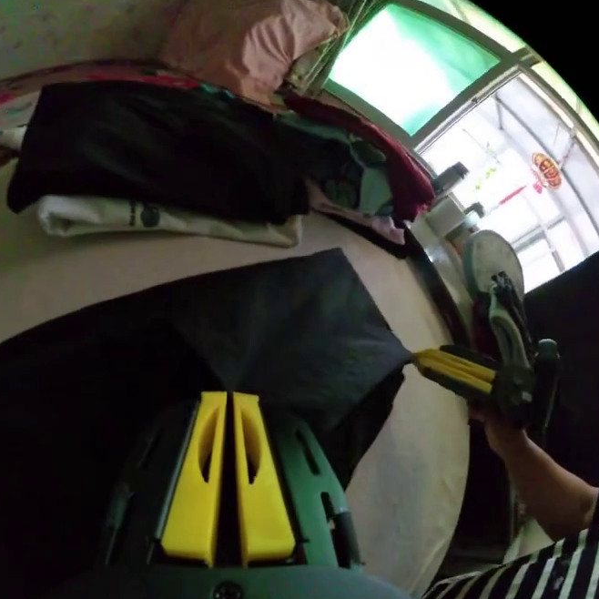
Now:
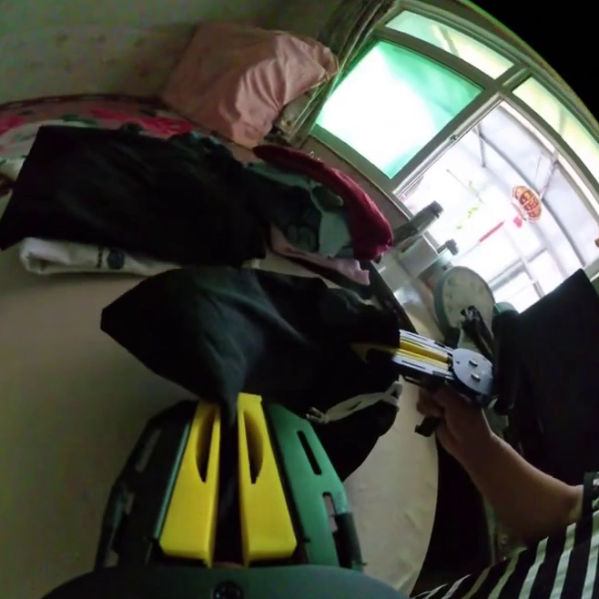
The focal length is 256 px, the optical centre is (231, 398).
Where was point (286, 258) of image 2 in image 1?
[322, 214]
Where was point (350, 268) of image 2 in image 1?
[385, 226]
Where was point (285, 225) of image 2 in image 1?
[322, 179]
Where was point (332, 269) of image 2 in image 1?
[368, 227]
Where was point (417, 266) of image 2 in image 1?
[444, 226]
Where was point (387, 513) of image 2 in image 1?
[427, 480]
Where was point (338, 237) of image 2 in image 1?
[379, 193]
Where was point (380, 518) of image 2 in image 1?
[422, 485]
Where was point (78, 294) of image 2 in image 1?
[109, 257]
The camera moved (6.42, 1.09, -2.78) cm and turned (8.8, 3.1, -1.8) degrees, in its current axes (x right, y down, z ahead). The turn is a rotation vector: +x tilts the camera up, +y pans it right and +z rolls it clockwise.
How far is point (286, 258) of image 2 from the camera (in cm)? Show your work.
Match in image 1: (322, 214)
Lens distortion: too large to triangulate
Estimated depth ≈ 66.8 cm
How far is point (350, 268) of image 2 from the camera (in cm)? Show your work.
Match in image 1: (385, 226)
Lens distortion: too large to triangulate
Estimated depth ≈ 73.1 cm
